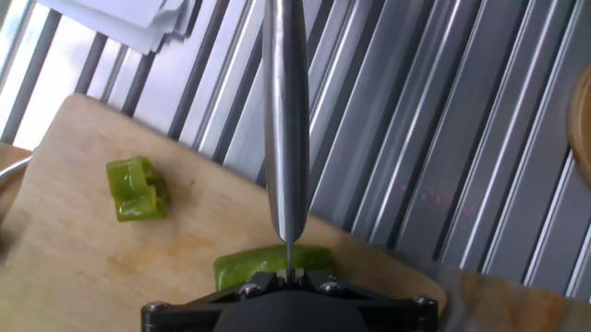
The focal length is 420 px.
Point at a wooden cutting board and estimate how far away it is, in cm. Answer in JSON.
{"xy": [89, 266], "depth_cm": 31.5}
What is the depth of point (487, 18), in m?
0.349
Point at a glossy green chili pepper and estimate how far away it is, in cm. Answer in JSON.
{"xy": [136, 181], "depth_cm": 29.2}
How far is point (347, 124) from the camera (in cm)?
34.4
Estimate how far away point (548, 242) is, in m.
0.352
